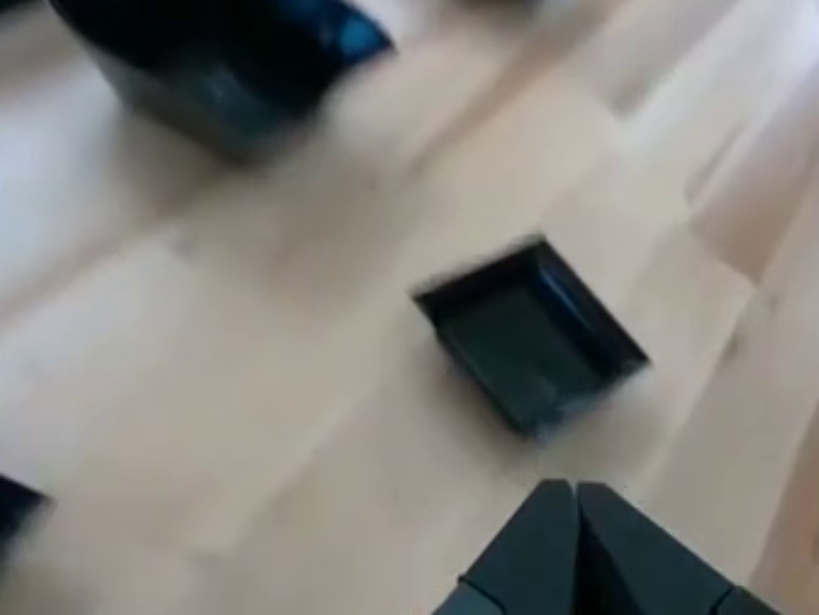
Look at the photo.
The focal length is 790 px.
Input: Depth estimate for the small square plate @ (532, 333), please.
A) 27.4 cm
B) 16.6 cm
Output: A
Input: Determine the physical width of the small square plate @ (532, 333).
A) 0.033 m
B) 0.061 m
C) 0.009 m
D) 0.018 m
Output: B
